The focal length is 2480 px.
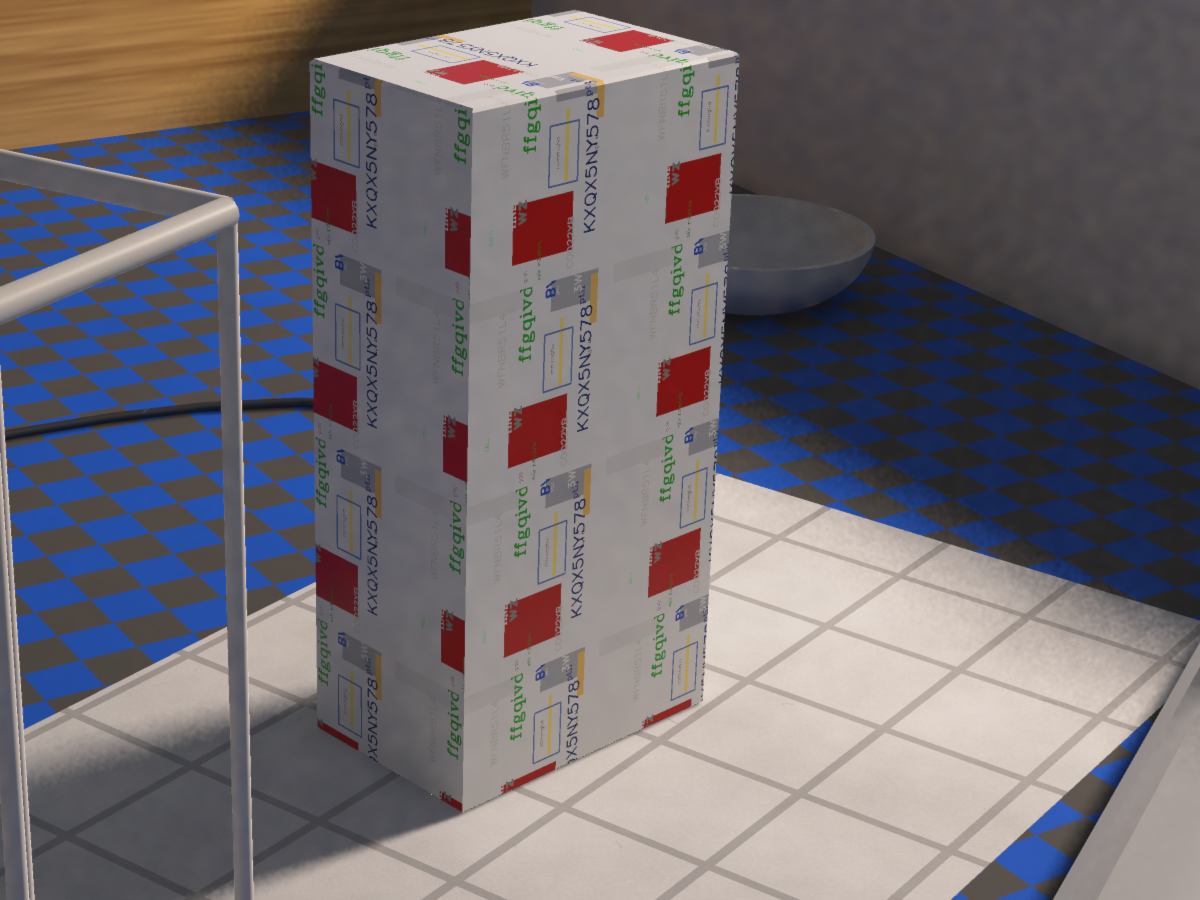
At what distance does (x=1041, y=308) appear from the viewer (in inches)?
39.29

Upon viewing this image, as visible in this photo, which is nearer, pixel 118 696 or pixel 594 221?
pixel 594 221

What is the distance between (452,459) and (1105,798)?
0.20 metres

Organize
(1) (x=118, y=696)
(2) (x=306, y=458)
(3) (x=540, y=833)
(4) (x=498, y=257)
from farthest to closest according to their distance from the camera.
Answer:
(2) (x=306, y=458) → (1) (x=118, y=696) → (3) (x=540, y=833) → (4) (x=498, y=257)

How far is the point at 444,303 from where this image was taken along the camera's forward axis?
576mm

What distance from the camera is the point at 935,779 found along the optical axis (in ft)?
2.12

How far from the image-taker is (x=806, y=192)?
111.4 centimetres

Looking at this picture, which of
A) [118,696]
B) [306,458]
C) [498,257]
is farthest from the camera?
[306,458]

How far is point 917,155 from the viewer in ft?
3.43

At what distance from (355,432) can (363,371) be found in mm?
17

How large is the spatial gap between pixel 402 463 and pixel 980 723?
0.598 feet

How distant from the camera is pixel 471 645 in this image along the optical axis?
1.988 ft

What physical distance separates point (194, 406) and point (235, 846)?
1.549 feet

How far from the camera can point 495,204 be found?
0.57 meters

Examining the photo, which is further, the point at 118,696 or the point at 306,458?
the point at 306,458

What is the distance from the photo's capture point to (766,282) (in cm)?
94.0

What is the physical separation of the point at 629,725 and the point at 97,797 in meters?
0.14

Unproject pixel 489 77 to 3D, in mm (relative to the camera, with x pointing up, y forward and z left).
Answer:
(87, 579, 26)

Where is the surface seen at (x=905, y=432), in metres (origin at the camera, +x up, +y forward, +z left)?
(0.006, 0.867, -0.107)

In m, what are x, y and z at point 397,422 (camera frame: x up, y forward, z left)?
(0.007, 0.601, 0.049)

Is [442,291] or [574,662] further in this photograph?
[574,662]

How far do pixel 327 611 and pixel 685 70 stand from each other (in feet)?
0.55

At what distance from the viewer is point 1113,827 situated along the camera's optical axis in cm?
59.3
